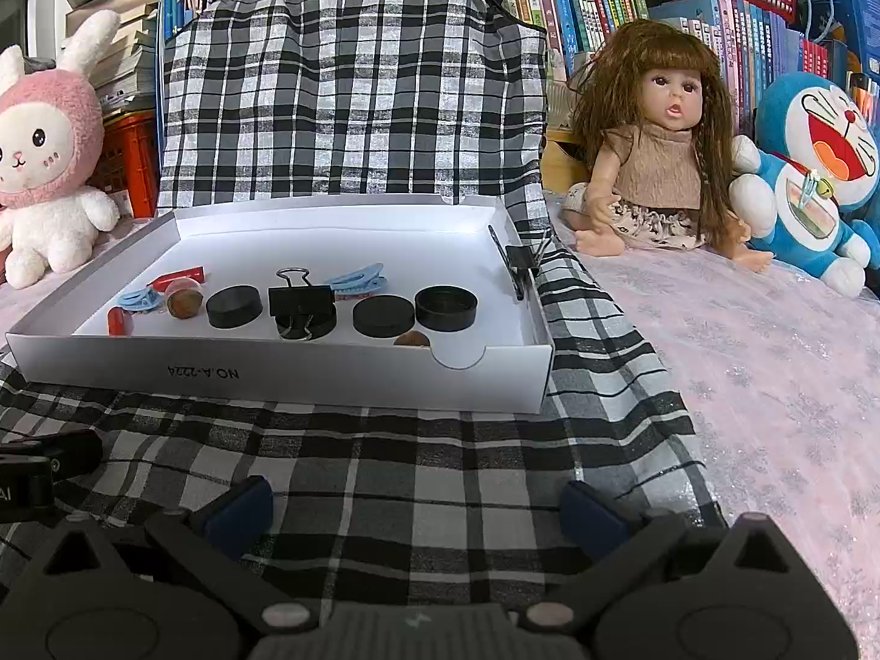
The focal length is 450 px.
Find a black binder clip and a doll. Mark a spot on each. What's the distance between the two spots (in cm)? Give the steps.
Black binder clip: at (305, 314), depth ~ 23.0 cm
Doll: at (653, 116), depth ~ 31.5 cm
Gap in the image plane ~ 33.3 cm
Depth gap = 31.5 - 23.0 = 8.5 cm
Distance = sqrt(gap in the image plane**2 + depth gap**2) = sqrt(33.3**2 + 8.5**2) = 34.4 cm
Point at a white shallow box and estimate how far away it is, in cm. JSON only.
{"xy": [494, 366], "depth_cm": 17.7}
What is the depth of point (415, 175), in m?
0.396
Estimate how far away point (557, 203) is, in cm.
44.4
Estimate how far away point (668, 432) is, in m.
0.163
